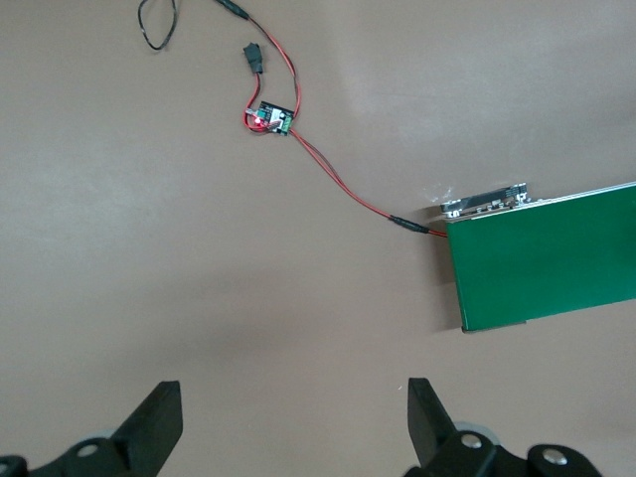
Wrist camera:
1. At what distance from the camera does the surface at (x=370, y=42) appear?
52.7 cm
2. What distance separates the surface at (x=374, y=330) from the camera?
58.9 cm
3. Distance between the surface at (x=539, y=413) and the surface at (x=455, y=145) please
44.0 cm
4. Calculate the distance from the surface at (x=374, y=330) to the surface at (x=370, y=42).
41.5 cm
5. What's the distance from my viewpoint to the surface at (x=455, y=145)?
54.5 cm
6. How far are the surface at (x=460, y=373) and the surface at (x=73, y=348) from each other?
61.3 cm
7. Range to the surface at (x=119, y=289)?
59.1 cm
